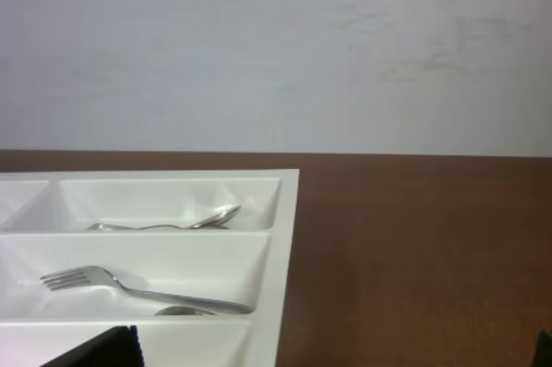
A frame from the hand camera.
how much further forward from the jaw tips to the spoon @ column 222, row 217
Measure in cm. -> 32.8 cm
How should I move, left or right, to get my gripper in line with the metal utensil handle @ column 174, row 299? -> Left
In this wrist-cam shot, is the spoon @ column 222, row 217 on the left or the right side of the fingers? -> Left
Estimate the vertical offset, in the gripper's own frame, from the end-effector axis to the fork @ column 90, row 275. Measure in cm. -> Down by 14.0 cm
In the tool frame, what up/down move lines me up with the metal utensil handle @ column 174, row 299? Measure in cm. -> Down by 14.9 cm
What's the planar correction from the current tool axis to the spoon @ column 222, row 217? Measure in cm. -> Left by 12.2 cm, down by 13.5 cm
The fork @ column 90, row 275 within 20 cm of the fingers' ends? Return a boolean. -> False
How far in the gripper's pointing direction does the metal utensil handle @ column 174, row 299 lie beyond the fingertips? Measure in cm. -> 20.3 cm
